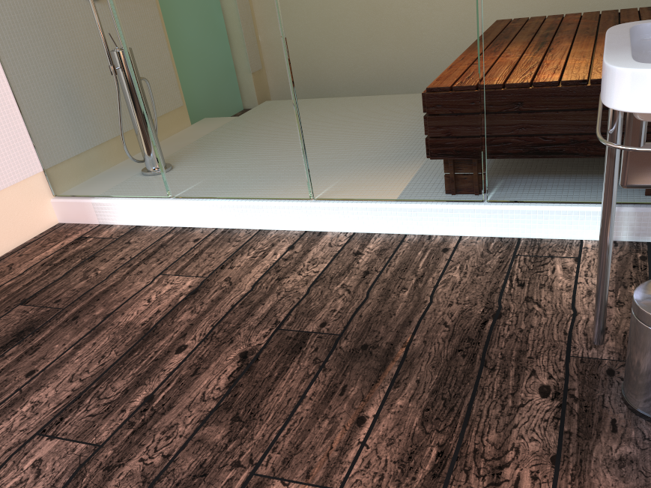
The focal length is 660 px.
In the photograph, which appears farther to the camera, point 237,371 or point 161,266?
point 161,266

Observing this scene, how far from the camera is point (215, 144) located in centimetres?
273

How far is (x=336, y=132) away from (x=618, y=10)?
101 cm

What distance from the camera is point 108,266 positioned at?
267 centimetres

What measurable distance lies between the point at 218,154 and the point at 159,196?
0.40 m

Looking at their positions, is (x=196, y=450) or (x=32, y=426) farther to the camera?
(x=32, y=426)

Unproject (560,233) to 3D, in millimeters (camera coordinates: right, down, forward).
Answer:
(836, -37, 2362)

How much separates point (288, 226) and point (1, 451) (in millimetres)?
1415

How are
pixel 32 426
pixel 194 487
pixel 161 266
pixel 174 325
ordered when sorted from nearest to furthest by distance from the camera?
pixel 194 487, pixel 32 426, pixel 174 325, pixel 161 266

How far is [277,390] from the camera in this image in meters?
1.77

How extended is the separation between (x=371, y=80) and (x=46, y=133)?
1563mm

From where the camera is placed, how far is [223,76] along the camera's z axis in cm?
257

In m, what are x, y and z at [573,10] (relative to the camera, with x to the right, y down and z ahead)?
(0.75, -0.71, 2.05)

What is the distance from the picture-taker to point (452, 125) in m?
2.34

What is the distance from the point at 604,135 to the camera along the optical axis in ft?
7.14

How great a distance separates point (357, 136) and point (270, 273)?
1.98ft

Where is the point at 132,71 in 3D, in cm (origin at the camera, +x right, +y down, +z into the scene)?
(-78, -69, 271)

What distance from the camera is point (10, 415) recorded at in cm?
182

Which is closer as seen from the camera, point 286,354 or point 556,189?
point 286,354

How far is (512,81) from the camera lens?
2.20 meters

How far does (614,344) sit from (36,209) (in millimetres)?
2554

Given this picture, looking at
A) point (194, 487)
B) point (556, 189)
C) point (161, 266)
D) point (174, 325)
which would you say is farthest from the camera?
point (161, 266)

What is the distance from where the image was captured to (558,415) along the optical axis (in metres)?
1.54
